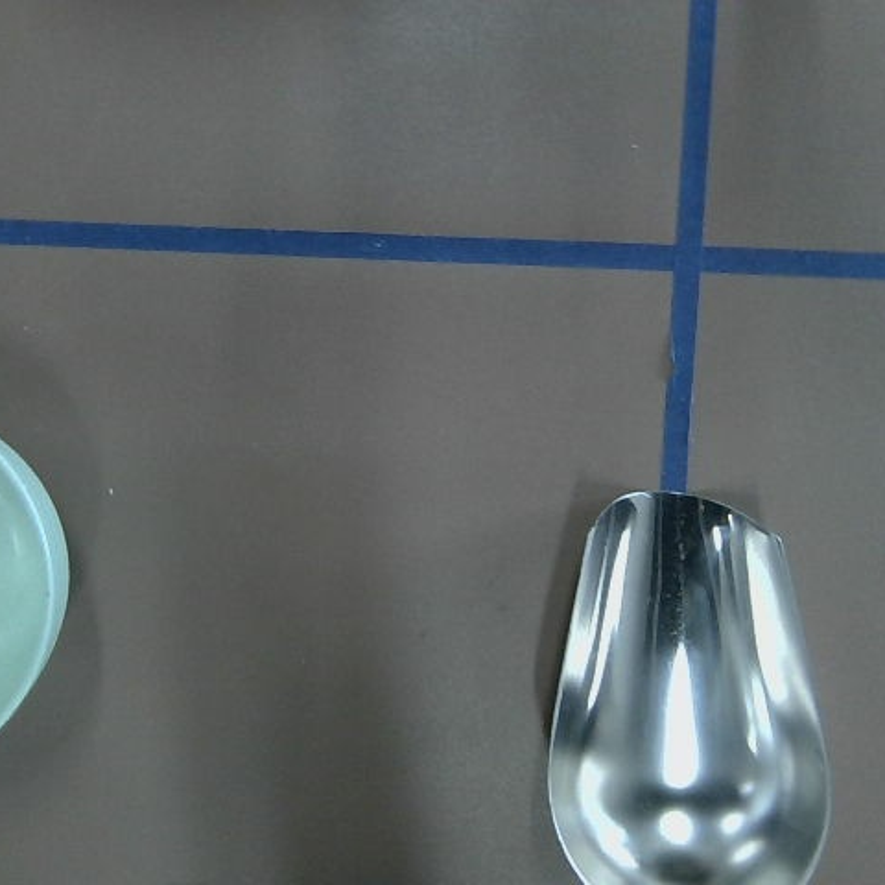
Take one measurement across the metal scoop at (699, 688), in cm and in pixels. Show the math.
True size ≈ 9.1 cm
Opposite edges: (559, 688), (810, 688)
Size in pixels = 810 − 559 = 251 px
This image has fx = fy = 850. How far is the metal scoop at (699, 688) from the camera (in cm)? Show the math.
Depth = focal length × true size ÷ size in pixels = 850 × 9.1 ÷ 251 = 30.8 cm
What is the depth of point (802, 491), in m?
0.328
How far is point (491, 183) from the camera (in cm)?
33.0
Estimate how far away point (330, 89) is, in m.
0.332
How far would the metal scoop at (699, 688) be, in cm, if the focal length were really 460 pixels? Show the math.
Depth = focal length × true size ÷ size in pixels = 460 × 9.1 ÷ 251 = 16.7 cm
